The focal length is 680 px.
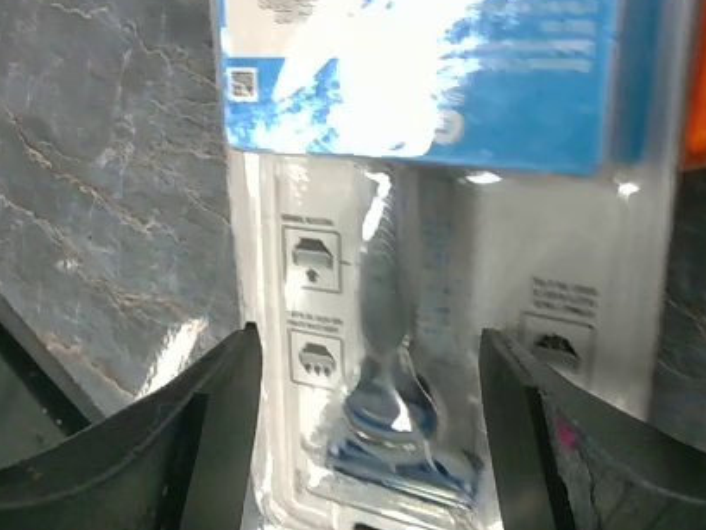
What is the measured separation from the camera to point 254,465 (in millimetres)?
197

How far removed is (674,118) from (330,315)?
9.1 cm

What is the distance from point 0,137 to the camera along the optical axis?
10.80 inches

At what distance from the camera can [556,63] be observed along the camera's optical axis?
110 millimetres

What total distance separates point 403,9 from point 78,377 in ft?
0.672

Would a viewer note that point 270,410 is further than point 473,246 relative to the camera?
Yes

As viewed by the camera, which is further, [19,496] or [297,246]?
[297,246]

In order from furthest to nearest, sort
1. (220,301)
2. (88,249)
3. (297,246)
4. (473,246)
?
(88,249)
(220,301)
(297,246)
(473,246)

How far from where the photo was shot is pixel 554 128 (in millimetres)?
112

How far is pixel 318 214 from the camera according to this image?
162mm

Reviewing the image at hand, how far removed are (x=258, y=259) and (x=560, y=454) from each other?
0.348ft

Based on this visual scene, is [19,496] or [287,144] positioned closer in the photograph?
[19,496]

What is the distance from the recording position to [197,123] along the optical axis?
217mm

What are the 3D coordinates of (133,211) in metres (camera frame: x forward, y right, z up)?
(0.237, -0.076, 0.019)

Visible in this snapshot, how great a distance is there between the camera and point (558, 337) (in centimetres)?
14.4

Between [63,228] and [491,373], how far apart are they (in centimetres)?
19.1

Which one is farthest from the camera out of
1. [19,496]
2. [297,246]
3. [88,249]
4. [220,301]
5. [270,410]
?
[88,249]

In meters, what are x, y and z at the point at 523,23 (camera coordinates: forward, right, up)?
(0.111, 0.029, 0.040)

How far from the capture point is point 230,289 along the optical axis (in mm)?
217

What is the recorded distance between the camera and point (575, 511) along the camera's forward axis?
0.077 m

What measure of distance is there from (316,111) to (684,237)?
0.084 m

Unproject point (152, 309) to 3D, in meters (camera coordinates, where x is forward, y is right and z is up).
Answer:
(0.237, -0.069, -0.015)

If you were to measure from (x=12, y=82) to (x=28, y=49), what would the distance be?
16 millimetres
